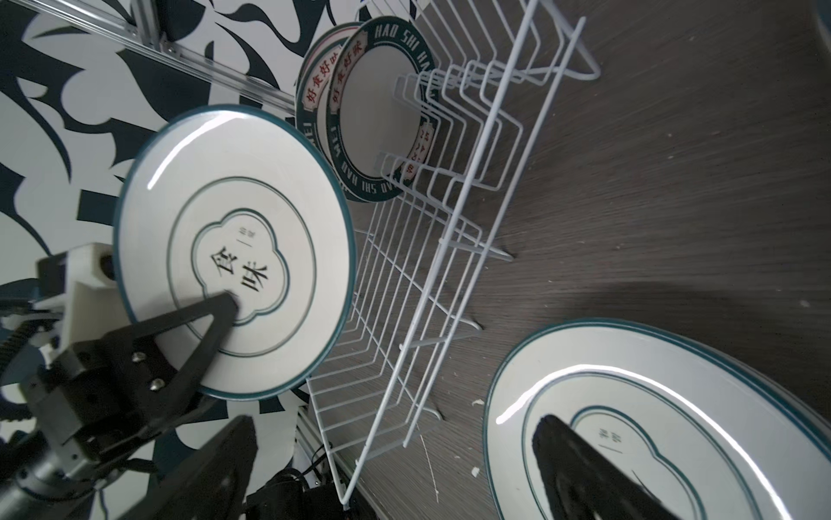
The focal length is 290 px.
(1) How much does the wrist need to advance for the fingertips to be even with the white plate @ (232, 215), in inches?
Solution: ~4.8 in.
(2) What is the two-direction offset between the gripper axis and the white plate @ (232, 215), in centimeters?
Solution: Left 11.3 cm; up 2.8 cm.
